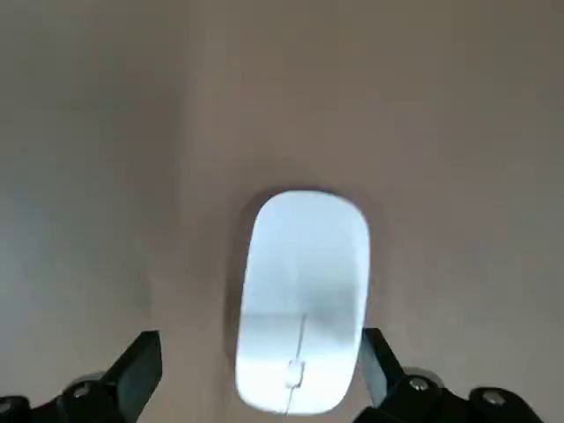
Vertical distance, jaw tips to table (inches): 1.1
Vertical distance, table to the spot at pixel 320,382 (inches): 0.7
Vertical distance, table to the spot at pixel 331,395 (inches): 0.7
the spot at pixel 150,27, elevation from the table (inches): 0.0
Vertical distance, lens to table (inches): 7.2
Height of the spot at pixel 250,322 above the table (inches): 0.8
